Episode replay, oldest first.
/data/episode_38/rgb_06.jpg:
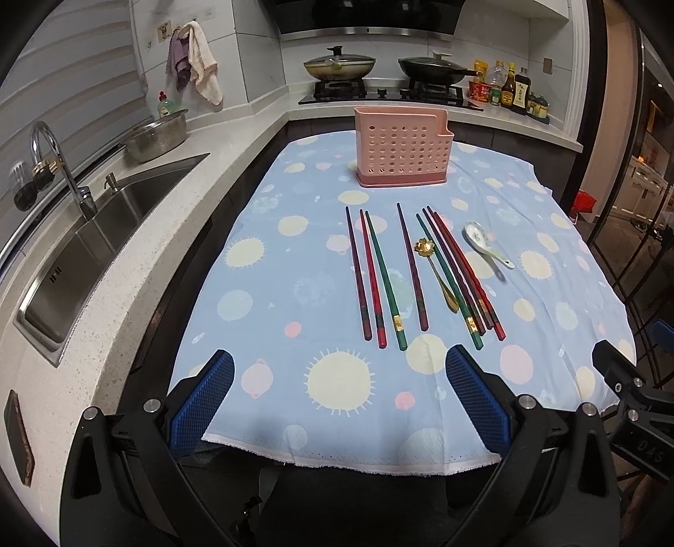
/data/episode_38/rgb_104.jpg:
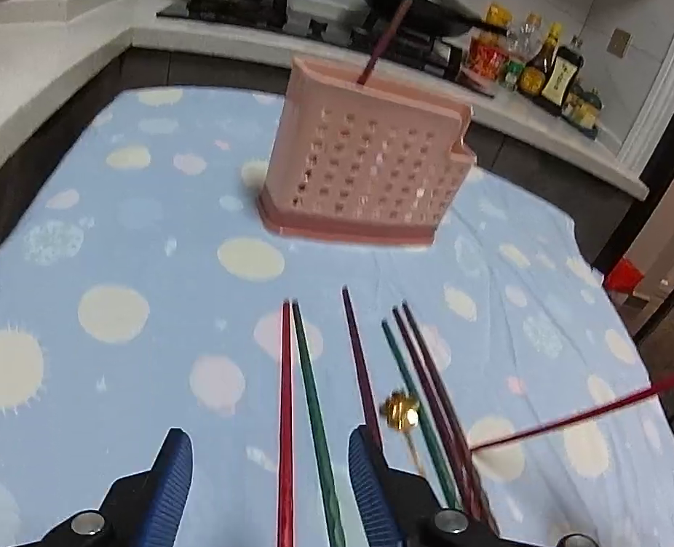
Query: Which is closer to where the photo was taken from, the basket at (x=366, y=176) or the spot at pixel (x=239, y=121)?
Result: The basket at (x=366, y=176)
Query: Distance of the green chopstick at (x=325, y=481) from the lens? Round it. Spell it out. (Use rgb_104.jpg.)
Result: Twenty-three centimetres
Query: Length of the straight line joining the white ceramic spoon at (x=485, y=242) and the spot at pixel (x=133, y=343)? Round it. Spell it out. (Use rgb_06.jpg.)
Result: Fifty centimetres
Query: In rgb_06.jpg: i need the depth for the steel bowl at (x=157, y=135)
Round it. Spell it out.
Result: Sixty centimetres
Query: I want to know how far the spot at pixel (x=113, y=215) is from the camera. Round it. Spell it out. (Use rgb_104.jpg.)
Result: Thirty-four centimetres
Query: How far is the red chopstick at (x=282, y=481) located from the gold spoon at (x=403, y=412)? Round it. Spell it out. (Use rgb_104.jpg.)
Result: Nine centimetres
